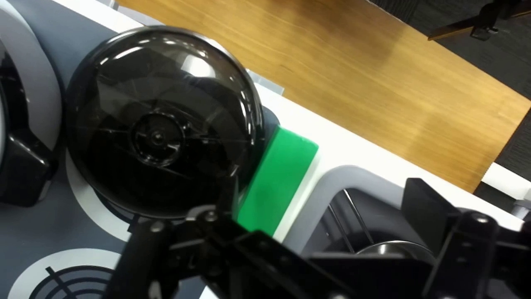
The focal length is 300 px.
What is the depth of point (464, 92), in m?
0.755
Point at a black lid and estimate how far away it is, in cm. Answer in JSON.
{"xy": [164, 121], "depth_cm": 18.2}
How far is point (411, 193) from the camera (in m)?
0.151
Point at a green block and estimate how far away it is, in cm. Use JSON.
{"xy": [290, 153], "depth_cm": 19.2}
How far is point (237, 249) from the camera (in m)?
0.090
